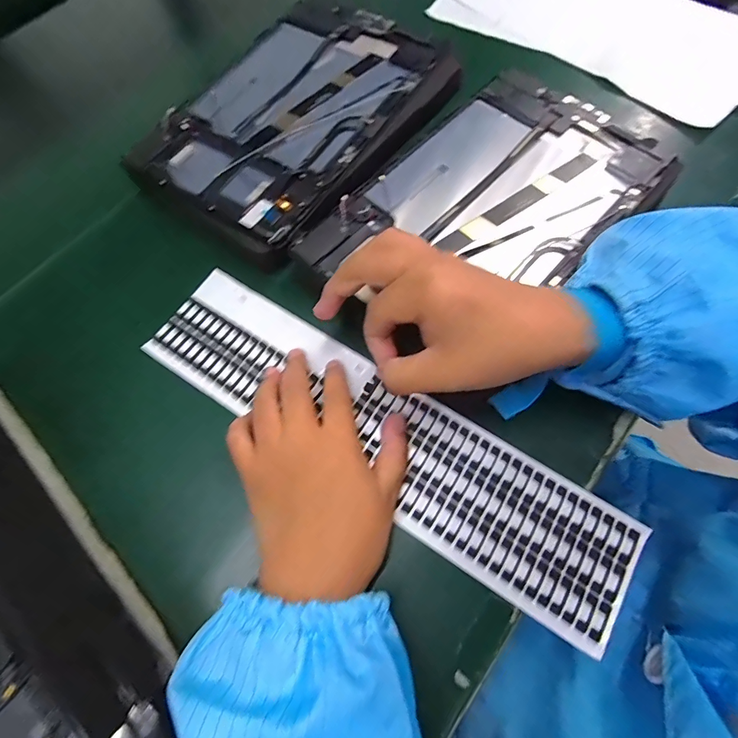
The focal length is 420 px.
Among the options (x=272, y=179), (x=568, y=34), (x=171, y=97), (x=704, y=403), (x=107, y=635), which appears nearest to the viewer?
(x=107, y=635)

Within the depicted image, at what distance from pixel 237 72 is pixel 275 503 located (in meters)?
0.344

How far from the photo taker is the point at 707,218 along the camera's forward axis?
0.682ft

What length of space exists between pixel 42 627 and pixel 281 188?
27.0 cm

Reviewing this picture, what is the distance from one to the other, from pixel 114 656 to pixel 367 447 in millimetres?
150

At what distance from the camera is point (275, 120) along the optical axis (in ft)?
1.058

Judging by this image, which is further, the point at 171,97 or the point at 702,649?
the point at 171,97

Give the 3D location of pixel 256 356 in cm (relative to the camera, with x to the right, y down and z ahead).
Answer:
(-7.4, -0.8, 27.8)

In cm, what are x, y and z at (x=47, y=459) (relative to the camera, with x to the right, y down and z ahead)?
(-19.1, 5.4, 25.2)

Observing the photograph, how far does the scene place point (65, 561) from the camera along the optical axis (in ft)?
0.663

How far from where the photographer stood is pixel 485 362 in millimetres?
196

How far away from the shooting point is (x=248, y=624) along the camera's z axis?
18.1 cm

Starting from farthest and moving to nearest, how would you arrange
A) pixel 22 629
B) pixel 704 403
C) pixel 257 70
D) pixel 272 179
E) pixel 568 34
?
pixel 568 34, pixel 257 70, pixel 272 179, pixel 704 403, pixel 22 629

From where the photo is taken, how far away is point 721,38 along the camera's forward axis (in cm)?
38.4

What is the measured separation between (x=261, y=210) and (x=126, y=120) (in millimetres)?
698

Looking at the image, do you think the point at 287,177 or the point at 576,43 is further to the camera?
the point at 576,43

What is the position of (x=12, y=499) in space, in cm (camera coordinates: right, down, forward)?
(-17.3, 6.4, 20.6)

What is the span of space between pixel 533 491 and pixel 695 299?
0.125m

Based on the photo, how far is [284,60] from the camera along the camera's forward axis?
35.2 cm

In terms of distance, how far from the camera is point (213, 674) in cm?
16.9

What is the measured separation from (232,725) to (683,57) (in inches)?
24.36

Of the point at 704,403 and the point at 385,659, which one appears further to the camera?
the point at 704,403

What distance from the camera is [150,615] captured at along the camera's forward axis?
0.218 metres
